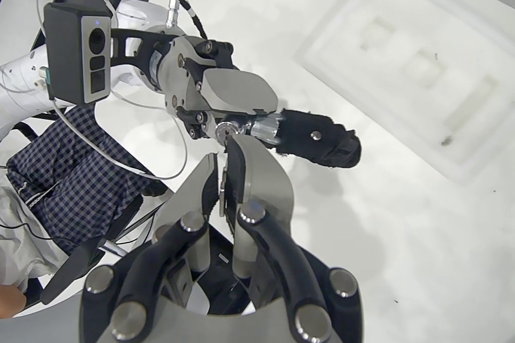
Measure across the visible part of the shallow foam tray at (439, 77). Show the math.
True span: about 22.3 cm
Edge pixels: (381, 125), (470, 10)
Span in pixels = sqrt((470 - 381)^2 + (125 - 10)^2) = 145 px
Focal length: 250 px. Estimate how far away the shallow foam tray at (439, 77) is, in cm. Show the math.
Distance from the camera = focal length * true span / span in pixels = 250 * 22.3 / 145 = 38.4 cm
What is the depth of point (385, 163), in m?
0.40
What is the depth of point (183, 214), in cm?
9.5
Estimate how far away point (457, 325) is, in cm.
35.6
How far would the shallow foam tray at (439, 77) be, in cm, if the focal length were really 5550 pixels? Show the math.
Distance from the camera = focal length * true span / span in pixels = 5550 * 22.3 / 145 = 853.6 cm
